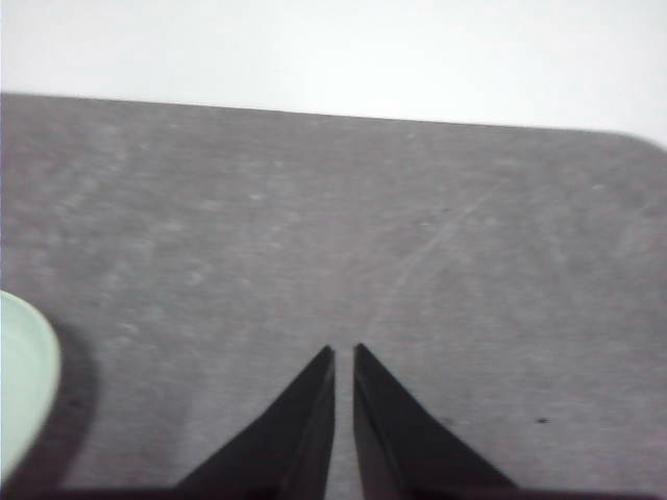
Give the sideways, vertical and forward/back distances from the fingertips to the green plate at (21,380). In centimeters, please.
left: 17.0 centimeters, down: 8.3 centimeters and forward: 10.3 centimeters

